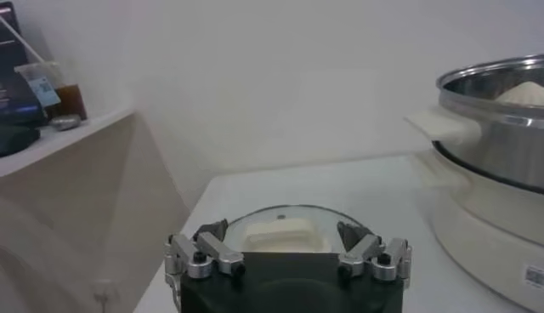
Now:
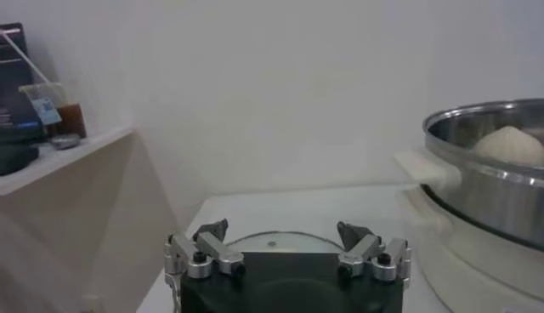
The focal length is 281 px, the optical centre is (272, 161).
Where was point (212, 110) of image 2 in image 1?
[213, 86]
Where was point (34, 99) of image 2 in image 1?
[31, 79]
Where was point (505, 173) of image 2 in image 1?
[530, 121]
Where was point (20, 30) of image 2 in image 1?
[11, 9]
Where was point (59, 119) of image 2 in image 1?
[58, 100]
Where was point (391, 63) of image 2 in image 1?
[398, 27]
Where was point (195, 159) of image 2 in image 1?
[198, 138]
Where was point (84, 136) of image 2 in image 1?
[85, 117]
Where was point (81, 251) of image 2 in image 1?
[90, 235]
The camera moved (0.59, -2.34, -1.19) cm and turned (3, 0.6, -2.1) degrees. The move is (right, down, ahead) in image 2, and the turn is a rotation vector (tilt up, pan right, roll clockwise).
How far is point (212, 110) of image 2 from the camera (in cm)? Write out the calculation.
In image 1: (213, 86)
Lens distortion: small
Without the rotation = (213, 86) rotated by (-3, -0.6, 2.1) degrees = (213, 99)
Parallax in y = 99 - 110 = -11 px
Pixels from centre = 99 - 161 = -62 px
Depth = (focal length × move down - pixels from centre × move ahead) / parallax = (281 × (-2.34) - (-62) × (-1.19)) / (-11) = (-657.54 - 73.78) / (-11) = -731.32 / (-11) = 66.5 cm
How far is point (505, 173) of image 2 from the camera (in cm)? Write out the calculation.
In image 1: (530, 121)
Lens distortion: small
Without the rotation = (530, 121) rotated by (-3, -0.6, 2.1) degrees = (524, 145)
Parallax in y = 145 - 173 = -28 px
Pixels from centre = 145 - 161 = -16 px
Depth = (focal length × move down - pixels from centre × move ahead) / parallax = (281 × (-2.34) - (-16) × (-1.19)) / (-28) = (-657.54 - 19.04) / (-28) = -676.58 / (-28) = 24.2 cm
